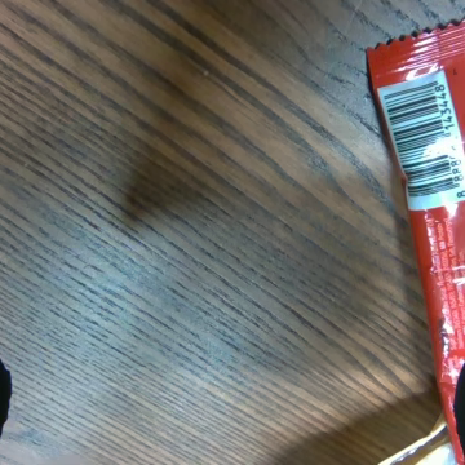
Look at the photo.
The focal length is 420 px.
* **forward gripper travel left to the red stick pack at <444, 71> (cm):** 4
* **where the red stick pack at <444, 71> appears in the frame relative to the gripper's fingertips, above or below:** above
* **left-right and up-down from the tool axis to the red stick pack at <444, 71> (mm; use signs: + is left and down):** (-54, -63)
